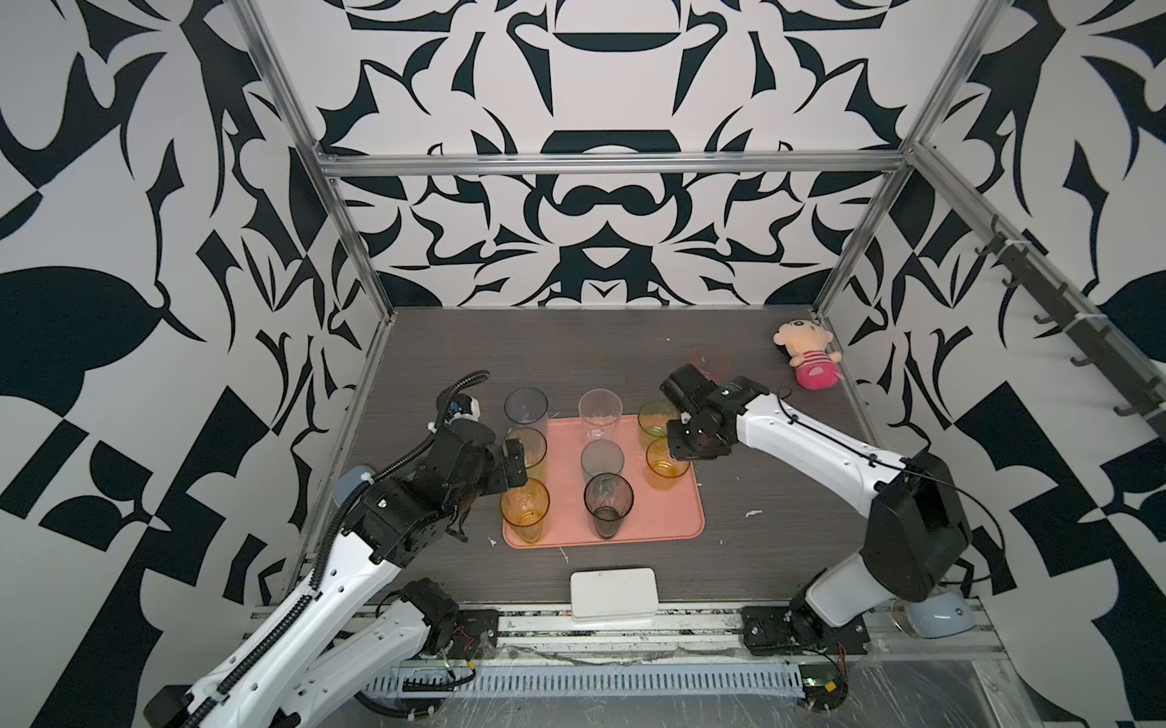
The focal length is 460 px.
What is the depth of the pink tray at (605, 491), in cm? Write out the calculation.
Edge pixels: (605, 434), (605, 548)
True size ≈ 20.9 cm
Size in pixels = 548 - 434 = 114 px
Depth = focal length × true size / size in pixels = 460 × 20.9 / 114 = 84.3 cm
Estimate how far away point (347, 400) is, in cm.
111.2
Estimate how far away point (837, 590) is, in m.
0.595
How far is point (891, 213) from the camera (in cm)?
102.4
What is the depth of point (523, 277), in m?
1.213
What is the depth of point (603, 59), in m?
0.824
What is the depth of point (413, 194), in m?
1.031
